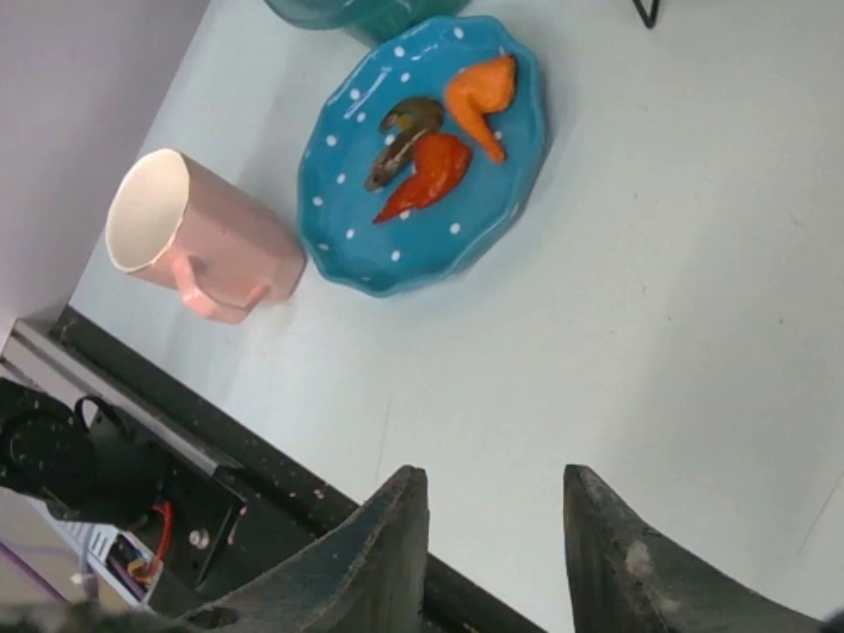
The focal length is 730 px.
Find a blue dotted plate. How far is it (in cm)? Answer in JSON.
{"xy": [388, 257], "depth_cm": 48.5}
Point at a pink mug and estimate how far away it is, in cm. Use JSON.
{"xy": [198, 240], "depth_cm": 44.8}
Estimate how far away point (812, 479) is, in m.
0.334
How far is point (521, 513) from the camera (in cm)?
40.6
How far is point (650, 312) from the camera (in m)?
0.393
